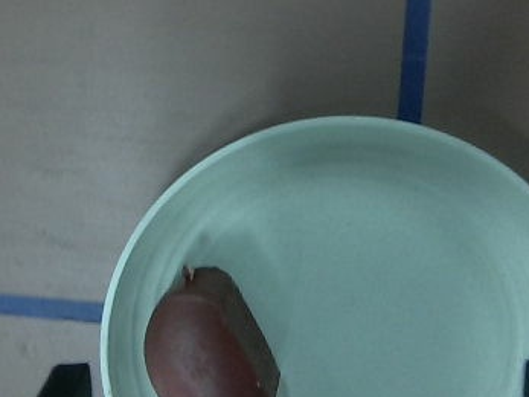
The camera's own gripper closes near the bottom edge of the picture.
- Estimate the straight-line distance from the gripper tips to the pale green plate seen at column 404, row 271. Roughly is fine. Say it as you would aloud.
- Fourteen centimetres.
